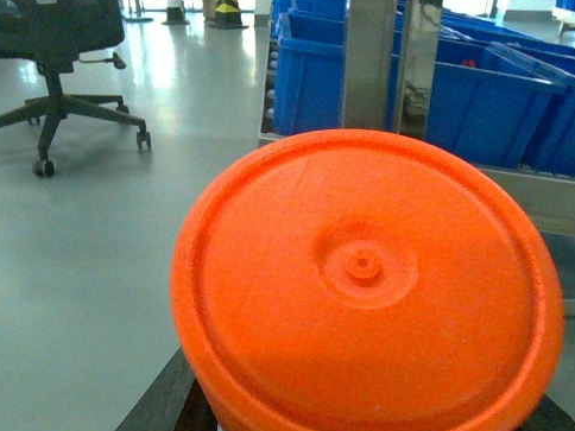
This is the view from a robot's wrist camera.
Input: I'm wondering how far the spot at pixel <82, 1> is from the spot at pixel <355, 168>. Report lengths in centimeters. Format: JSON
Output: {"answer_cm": 172.1}
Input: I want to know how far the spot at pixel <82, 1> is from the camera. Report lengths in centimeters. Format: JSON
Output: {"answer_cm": 151.1}
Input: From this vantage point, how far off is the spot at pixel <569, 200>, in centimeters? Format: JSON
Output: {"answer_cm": 85.4}
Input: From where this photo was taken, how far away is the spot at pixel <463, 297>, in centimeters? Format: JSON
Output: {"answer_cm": 6.2}
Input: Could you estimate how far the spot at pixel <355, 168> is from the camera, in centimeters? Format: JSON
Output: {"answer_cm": 6.7}
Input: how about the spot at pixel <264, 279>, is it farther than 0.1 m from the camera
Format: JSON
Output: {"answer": false}
